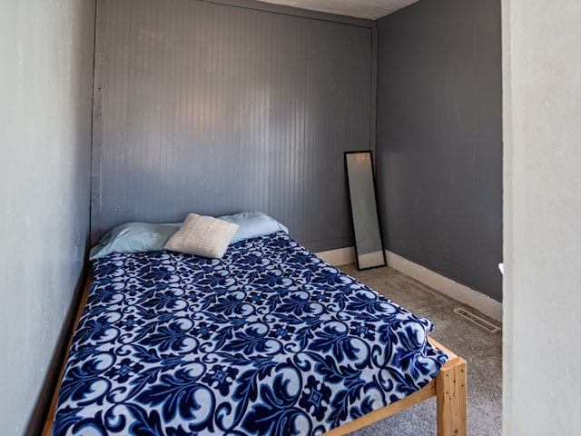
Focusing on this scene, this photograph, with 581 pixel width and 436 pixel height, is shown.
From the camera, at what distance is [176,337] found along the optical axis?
145 centimetres

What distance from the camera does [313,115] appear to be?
355 centimetres

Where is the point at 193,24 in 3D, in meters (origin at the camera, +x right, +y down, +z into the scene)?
(-0.82, -1.64, 2.99)

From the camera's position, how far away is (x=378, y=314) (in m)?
1.60

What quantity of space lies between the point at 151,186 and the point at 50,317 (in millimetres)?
1767

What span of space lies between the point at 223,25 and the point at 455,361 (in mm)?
3068

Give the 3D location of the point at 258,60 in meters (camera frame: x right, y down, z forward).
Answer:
(-0.30, -1.45, 3.26)

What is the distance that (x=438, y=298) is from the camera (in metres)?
3.00

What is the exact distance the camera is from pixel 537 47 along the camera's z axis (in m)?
0.36

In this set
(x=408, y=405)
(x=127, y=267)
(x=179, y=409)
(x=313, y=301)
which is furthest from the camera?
(x=127, y=267)

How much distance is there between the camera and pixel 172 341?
4.68 ft

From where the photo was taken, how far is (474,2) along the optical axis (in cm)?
266

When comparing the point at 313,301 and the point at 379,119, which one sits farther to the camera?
the point at 379,119

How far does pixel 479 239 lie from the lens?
2764mm

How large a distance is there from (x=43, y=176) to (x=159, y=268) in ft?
3.65

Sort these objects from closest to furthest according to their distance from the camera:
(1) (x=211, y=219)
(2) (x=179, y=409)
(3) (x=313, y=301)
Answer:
(2) (x=179, y=409) → (3) (x=313, y=301) → (1) (x=211, y=219)

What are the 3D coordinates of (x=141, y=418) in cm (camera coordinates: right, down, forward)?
(-45, 60, 107)

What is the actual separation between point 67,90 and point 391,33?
10.0 feet

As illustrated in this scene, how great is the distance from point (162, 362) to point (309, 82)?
2962 millimetres

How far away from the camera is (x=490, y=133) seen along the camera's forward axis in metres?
2.61

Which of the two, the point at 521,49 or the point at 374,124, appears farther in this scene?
the point at 374,124

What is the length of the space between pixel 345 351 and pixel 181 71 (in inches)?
104
